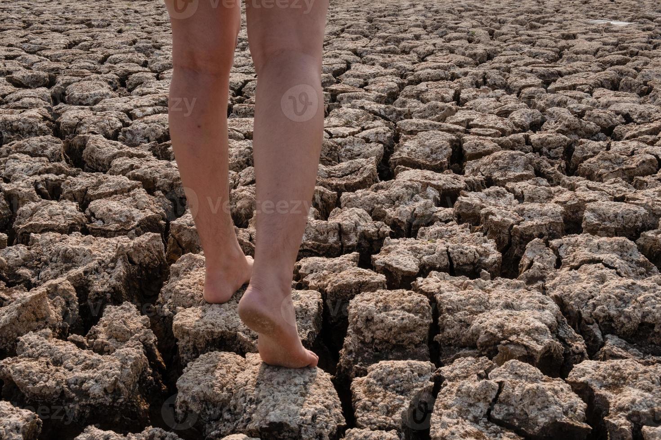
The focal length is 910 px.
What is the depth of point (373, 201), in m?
1.946
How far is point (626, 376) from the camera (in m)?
1.358
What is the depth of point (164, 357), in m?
1.529
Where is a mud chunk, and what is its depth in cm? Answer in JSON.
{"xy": [502, 323], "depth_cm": 144.6}
